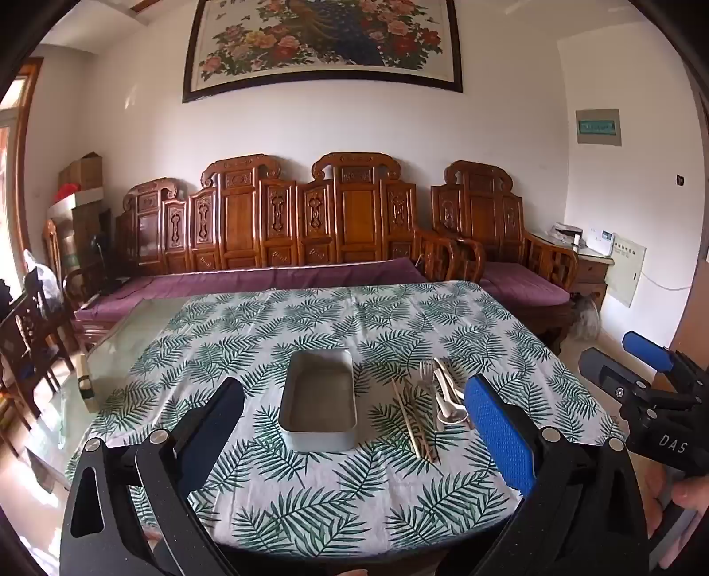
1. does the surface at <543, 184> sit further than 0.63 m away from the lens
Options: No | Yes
Yes
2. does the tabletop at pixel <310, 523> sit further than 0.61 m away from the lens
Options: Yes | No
No
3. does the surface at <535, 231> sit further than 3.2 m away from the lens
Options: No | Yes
No
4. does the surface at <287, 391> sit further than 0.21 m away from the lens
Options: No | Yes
Yes
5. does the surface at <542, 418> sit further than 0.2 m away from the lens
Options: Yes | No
Yes
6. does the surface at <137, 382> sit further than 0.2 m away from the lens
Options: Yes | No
Yes
